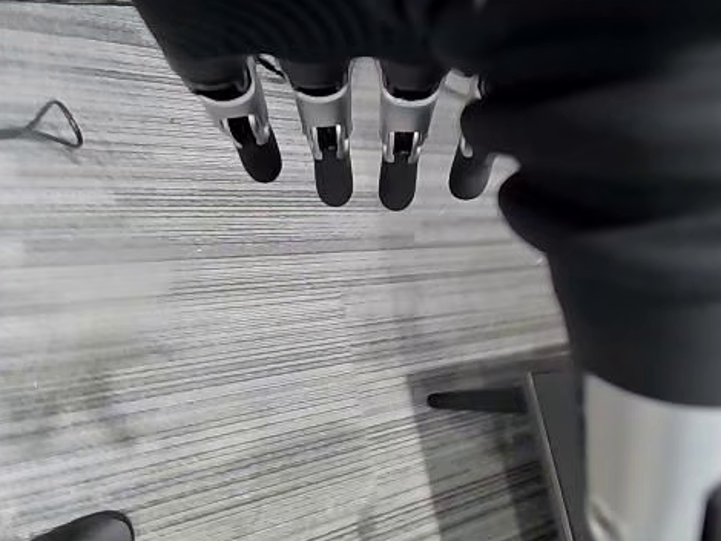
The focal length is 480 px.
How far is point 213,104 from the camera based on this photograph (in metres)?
0.132

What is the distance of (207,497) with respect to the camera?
22.38 inches

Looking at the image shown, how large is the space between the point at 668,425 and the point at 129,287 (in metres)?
0.602

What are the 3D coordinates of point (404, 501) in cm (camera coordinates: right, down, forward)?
(6.1, 32.2, 66.8)

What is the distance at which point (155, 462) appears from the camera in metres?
0.556

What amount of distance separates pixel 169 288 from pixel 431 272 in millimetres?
392

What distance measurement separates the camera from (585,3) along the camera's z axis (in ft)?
0.171

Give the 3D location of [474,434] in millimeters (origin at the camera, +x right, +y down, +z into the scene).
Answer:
(178, 256, 743)

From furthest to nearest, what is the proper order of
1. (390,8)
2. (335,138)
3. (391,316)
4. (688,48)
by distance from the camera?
1. (391,316)
2. (335,138)
3. (390,8)
4. (688,48)

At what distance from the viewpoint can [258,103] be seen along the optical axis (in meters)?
0.138

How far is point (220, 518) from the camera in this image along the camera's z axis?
569 millimetres

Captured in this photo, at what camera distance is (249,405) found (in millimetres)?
611

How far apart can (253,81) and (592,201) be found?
92mm

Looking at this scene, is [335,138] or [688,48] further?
[335,138]

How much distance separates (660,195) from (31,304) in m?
0.627

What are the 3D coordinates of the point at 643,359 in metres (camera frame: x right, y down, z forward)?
(0.049, 0.015, 0.082)

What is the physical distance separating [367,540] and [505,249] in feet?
1.701

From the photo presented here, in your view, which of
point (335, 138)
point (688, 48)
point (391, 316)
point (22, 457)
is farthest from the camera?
point (391, 316)

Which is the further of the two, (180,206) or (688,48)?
(180,206)

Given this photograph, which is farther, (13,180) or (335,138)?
(13,180)

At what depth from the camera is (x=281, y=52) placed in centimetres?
9.4

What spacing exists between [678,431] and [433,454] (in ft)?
2.187

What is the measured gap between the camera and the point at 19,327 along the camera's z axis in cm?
53.4
